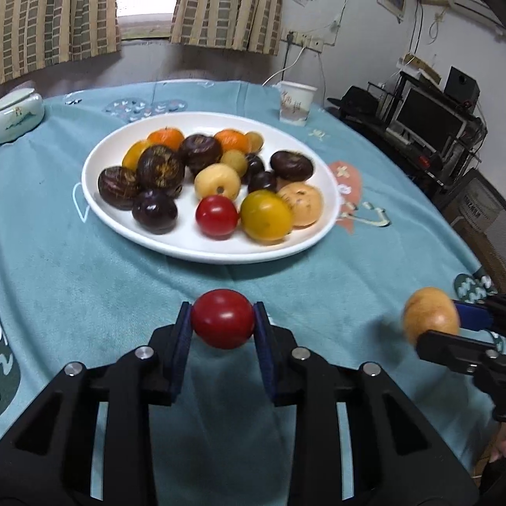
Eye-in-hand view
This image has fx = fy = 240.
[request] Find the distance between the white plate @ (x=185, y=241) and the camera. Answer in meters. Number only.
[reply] 0.181
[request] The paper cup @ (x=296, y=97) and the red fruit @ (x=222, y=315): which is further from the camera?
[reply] paper cup
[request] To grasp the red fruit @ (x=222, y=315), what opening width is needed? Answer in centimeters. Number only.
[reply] 3.0
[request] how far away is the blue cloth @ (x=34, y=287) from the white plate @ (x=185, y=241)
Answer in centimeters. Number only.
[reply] 12.9
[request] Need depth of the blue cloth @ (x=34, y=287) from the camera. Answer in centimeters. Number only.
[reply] 14.1
